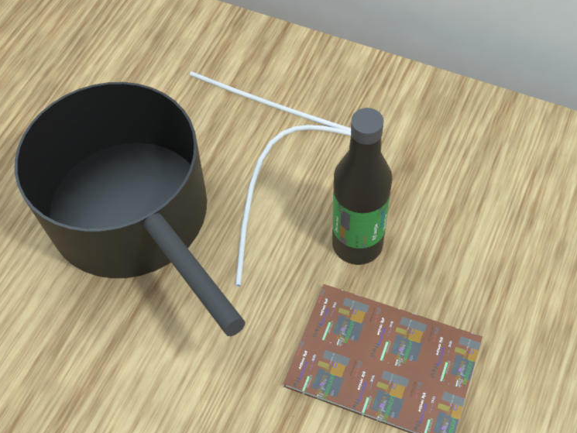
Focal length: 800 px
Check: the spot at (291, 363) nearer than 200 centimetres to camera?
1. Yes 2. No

1

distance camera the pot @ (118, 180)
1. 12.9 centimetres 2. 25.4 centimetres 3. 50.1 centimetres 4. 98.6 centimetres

4

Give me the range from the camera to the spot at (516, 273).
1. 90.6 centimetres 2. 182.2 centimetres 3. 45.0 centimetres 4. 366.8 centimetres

1

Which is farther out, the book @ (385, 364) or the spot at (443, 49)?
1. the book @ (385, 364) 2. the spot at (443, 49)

2

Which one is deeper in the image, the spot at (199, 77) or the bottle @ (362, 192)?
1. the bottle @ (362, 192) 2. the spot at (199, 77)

2

